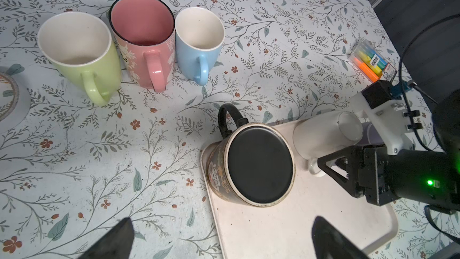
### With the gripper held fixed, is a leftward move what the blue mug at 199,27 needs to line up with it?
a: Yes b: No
b

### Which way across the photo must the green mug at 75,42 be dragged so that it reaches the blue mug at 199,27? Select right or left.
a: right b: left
a

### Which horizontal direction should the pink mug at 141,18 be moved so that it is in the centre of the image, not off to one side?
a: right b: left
a

